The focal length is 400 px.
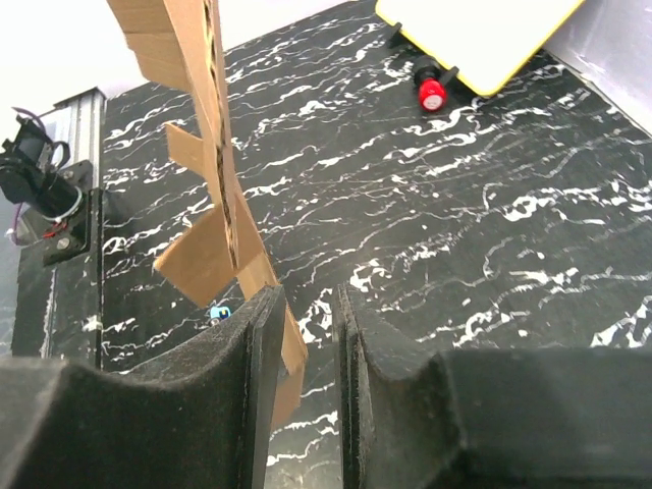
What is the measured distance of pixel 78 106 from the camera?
784 millimetres

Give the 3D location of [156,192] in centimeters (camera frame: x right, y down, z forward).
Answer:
(-25.7, -8.5, 60.2)

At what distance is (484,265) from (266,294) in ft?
1.159

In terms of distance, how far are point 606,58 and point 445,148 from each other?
0.239 m

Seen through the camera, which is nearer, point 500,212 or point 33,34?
point 500,212

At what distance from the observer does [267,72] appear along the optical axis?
70.0cm

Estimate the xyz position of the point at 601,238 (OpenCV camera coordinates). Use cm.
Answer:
(28.9, -1.0, 41.7)

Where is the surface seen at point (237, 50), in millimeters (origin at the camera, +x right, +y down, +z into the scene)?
(-169, -377, 759)

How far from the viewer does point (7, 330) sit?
525 millimetres

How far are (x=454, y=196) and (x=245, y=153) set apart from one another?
0.313 m

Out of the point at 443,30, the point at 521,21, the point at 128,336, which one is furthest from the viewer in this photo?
the point at 443,30

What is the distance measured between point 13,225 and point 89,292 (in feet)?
0.761

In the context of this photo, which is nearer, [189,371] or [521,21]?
[189,371]

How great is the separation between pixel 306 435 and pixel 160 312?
0.772ft

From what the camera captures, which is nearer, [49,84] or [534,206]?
[534,206]

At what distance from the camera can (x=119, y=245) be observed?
561 mm

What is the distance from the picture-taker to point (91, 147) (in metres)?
0.704

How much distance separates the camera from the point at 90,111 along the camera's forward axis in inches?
30.18

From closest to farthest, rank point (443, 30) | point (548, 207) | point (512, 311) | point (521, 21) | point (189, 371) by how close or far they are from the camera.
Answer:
point (189, 371) → point (512, 311) → point (548, 207) → point (521, 21) → point (443, 30)

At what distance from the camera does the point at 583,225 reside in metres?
0.428

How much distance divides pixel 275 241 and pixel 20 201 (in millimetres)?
366

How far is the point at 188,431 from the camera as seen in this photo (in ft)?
0.187

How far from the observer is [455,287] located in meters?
0.423
